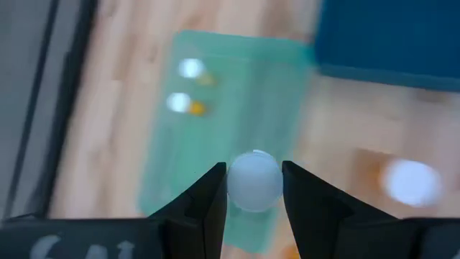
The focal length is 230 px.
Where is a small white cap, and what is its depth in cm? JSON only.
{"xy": [412, 185], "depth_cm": 23.1}
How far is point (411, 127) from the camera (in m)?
0.292
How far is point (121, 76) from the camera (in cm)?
41.7
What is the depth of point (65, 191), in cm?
43.5
